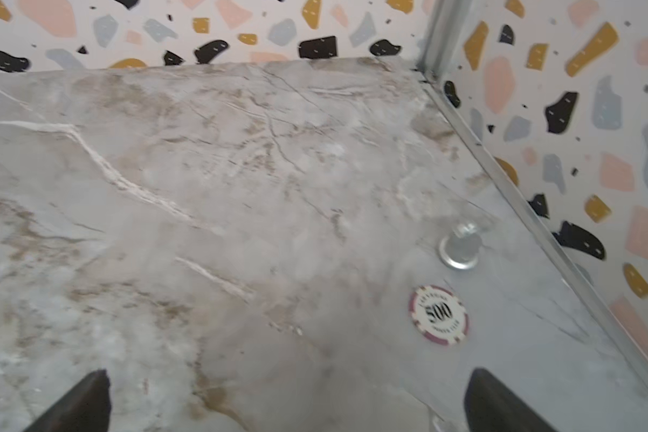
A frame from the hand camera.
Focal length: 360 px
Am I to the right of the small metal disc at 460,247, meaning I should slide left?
no

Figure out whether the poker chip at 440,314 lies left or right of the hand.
right

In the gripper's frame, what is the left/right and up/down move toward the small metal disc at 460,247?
4.8 inches right and 2.7 inches down

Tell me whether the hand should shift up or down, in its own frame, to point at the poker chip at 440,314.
down

